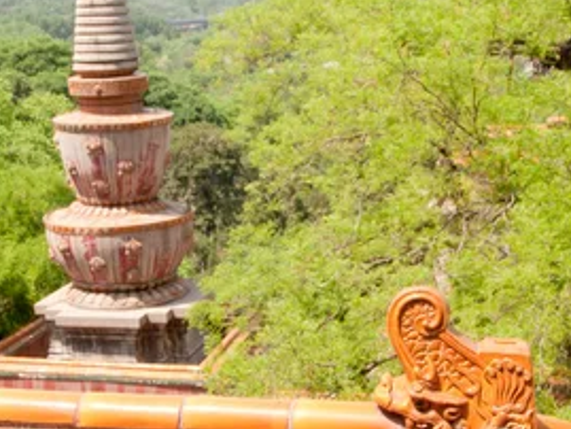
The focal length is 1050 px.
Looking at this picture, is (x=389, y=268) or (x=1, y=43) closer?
(x=389, y=268)

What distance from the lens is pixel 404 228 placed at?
12177 mm

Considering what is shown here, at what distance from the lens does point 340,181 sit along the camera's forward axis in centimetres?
1395

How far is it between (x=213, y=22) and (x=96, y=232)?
36.9 feet

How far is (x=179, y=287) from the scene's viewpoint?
49.2 feet

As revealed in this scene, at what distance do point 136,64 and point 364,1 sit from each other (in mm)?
3167

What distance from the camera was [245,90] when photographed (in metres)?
23.2

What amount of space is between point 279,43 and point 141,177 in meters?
8.70

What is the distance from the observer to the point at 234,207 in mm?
36859

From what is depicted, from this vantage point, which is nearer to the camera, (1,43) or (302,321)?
(302,321)

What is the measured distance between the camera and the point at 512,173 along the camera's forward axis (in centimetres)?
1157

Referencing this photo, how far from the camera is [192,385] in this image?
1337 centimetres

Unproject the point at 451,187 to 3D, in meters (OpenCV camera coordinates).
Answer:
(1.95, -0.31, 12.49)

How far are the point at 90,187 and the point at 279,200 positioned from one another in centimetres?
421

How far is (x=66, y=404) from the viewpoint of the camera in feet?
11.2

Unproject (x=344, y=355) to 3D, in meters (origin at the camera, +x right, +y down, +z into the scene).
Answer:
(0.55, 1.30, 9.57)

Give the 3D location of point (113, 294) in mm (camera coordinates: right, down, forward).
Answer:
(-2372, 1099, 14408)

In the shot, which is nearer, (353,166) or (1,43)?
(353,166)

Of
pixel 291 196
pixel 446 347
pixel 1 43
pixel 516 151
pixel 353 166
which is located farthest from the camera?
pixel 1 43

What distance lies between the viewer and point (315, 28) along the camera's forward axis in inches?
834

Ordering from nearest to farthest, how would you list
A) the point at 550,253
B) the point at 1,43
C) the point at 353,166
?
the point at 550,253
the point at 353,166
the point at 1,43

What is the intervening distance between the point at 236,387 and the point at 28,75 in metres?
44.1

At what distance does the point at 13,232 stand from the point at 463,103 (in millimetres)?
8498
